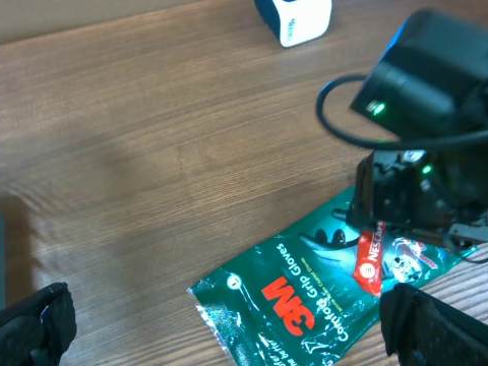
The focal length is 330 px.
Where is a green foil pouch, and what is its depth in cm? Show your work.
Position in the image: (287, 300)
Opposite edges: (290, 227), (362, 335)
Size in pixels = sqrt((362 - 290)**2 + (335 - 227)**2) = 130 px
True size ~ 12.8 cm
Distance from the camera = focal length * true size / size in pixels = 330 * 12.8 / 130 = 32.5 cm
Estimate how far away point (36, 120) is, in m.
0.456
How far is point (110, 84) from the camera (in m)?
0.485
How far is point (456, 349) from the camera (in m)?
0.069
